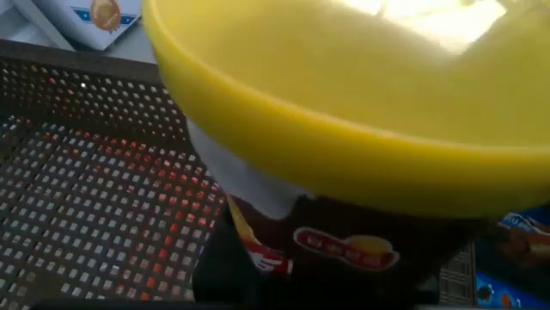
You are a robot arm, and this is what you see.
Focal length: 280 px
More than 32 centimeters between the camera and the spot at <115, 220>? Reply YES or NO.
NO.
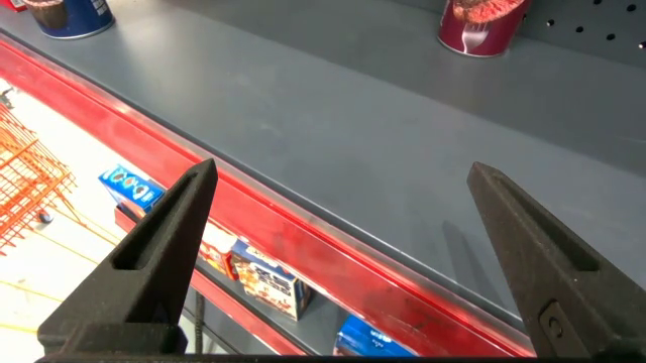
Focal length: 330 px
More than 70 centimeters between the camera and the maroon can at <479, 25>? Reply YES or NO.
NO.
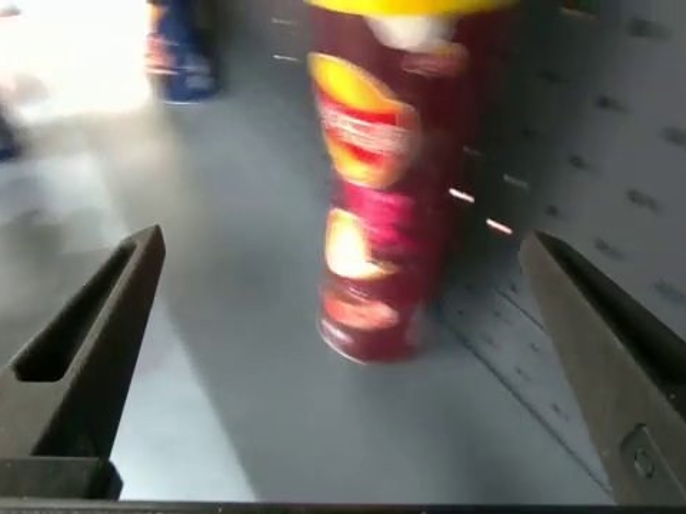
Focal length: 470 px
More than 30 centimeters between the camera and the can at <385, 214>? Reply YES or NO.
NO.
